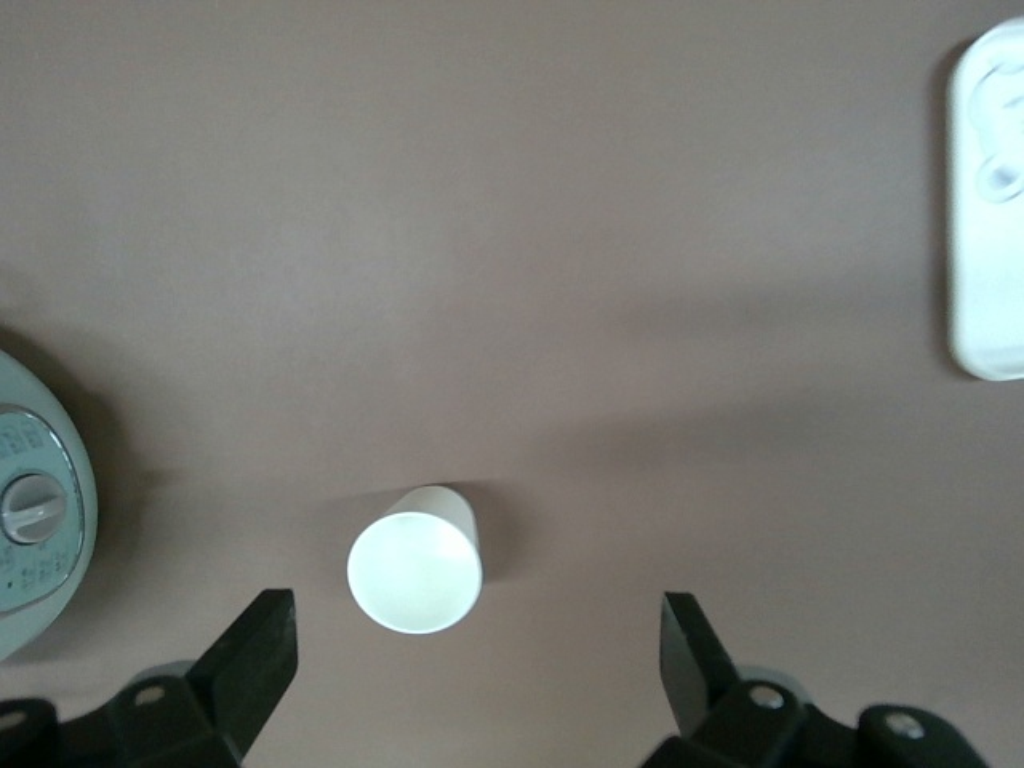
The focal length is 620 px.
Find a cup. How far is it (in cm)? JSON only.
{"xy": [413, 564], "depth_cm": 36.3}
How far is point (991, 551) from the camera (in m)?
0.441
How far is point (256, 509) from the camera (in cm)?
44.4
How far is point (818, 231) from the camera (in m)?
0.408
